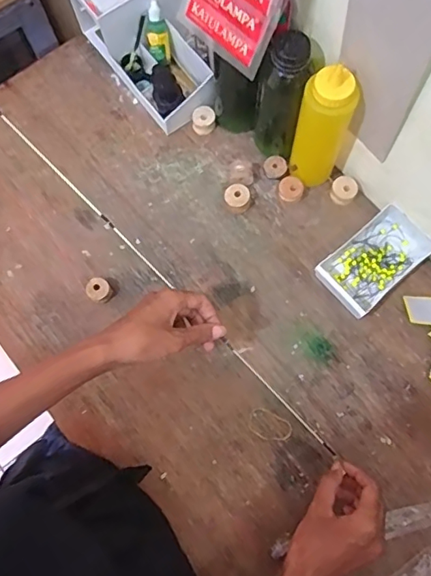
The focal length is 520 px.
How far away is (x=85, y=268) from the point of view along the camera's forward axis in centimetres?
68.8

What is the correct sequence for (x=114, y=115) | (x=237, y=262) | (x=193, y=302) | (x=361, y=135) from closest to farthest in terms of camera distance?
(x=193, y=302)
(x=361, y=135)
(x=237, y=262)
(x=114, y=115)

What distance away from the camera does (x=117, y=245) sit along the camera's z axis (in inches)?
27.30

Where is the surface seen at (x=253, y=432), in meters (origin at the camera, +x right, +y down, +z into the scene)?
(0.045, 0.173, 0.619)

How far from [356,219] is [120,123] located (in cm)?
36.0

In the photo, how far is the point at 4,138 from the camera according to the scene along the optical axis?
2.414 feet

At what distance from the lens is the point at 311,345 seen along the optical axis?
2.127 feet

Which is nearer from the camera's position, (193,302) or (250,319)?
(193,302)

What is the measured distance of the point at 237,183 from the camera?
69.6 cm

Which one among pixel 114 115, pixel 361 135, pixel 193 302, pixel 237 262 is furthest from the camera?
pixel 114 115

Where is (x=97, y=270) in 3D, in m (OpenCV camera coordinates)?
(-0.156, -0.023, 0.686)

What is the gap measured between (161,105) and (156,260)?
0.701ft

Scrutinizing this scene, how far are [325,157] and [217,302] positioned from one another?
23.3cm

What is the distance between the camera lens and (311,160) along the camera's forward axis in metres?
0.676

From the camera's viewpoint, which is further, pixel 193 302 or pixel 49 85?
pixel 49 85

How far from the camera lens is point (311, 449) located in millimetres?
615

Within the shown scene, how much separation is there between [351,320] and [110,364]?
0.320m

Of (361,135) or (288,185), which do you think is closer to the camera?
(361,135)

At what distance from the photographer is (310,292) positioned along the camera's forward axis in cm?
66.7

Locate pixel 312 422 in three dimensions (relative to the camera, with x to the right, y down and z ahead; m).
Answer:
(0.116, 0.161, 0.621)

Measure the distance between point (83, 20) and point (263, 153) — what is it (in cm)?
34.0

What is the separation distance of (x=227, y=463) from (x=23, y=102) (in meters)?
0.577

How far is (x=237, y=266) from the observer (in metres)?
0.677
